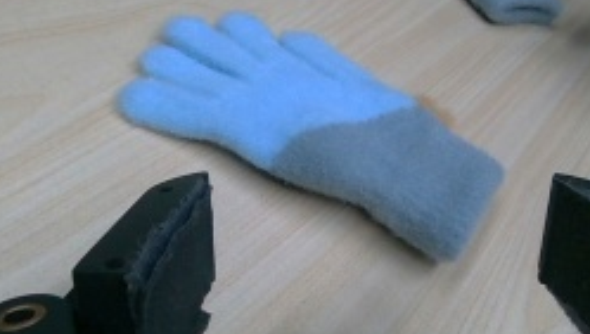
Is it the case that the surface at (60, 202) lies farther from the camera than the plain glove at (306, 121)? No.
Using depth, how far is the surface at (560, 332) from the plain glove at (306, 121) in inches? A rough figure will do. 4in.
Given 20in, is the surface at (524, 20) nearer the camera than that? Yes.
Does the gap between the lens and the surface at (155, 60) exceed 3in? Yes.
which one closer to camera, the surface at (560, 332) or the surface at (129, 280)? The surface at (129, 280).
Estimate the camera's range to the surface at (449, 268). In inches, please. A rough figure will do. 7in.
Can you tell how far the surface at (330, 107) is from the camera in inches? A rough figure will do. 7in.
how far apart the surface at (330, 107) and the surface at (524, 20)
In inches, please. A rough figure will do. 7in.
